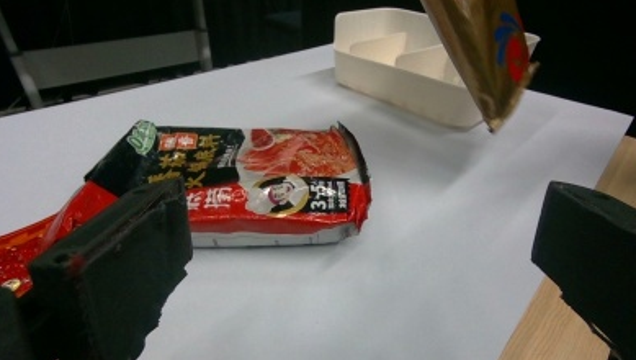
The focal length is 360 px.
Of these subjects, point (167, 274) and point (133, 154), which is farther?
point (133, 154)

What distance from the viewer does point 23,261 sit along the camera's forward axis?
0.218 meters

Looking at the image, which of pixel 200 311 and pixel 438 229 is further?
pixel 438 229

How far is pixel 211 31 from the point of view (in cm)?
232.0

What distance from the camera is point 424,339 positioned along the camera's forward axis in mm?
191

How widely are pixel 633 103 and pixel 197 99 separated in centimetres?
66.6

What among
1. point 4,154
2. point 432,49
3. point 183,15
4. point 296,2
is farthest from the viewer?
point 296,2

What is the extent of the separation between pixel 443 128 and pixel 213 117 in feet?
0.882

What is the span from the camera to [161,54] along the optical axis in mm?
1742

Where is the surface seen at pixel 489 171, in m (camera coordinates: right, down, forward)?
(0.166, -0.009, 0.336)

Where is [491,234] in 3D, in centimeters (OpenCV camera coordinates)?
(13.1, 4.1, 26.2)

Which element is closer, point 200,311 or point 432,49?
point 200,311

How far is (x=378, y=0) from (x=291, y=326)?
3.985ft

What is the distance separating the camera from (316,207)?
0.743ft

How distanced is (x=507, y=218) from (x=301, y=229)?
0.561 feet

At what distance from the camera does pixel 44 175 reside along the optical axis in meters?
0.307

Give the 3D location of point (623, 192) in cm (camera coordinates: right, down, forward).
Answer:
(30.4, 1.2, 34.1)

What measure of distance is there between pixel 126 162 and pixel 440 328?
255 millimetres

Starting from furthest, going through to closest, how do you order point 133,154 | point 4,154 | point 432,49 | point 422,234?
point 432,49, point 4,154, point 133,154, point 422,234

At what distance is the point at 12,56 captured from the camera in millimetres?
1340

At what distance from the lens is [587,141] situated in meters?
0.395

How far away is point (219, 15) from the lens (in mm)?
2297

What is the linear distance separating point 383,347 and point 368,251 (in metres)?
0.071
